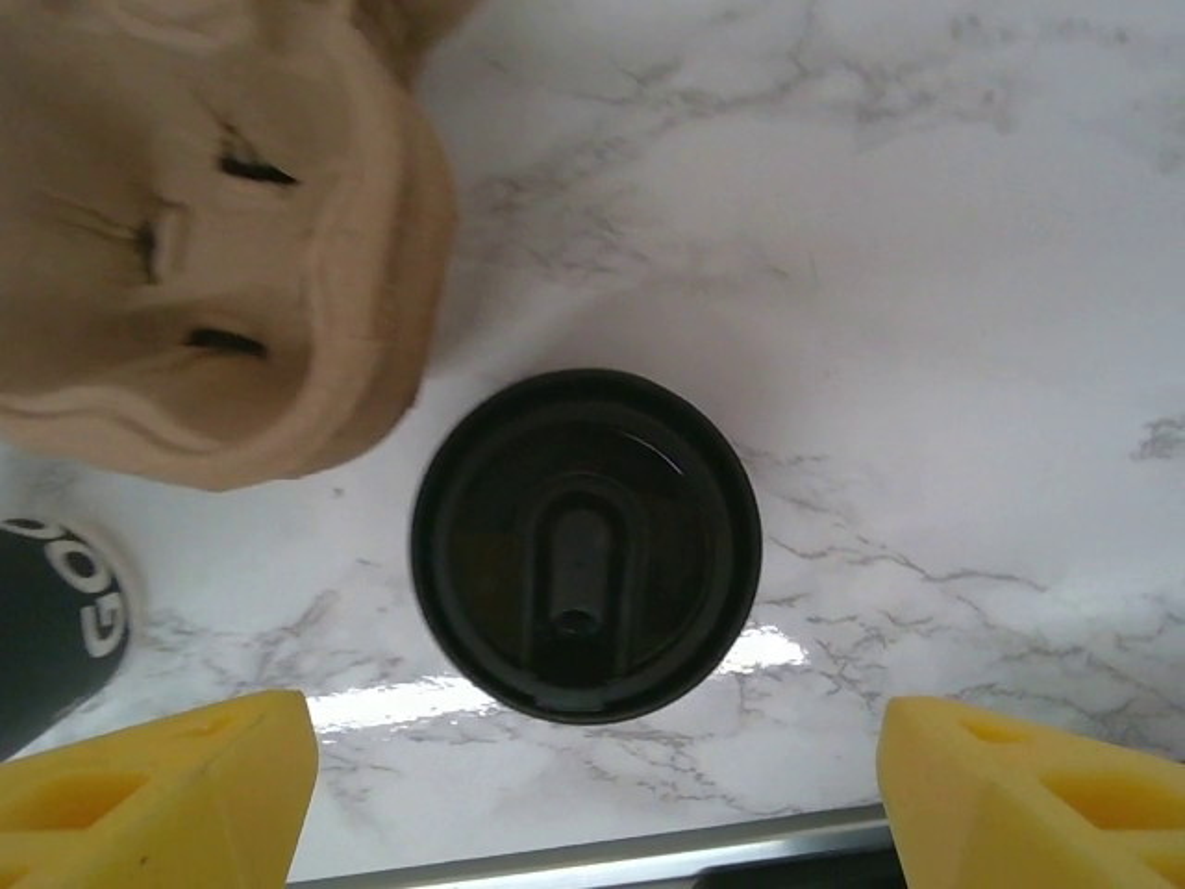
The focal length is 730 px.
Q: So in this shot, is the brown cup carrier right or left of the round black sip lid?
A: Left.
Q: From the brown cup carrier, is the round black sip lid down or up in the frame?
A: Down.
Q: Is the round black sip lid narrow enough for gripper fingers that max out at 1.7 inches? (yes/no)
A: No.
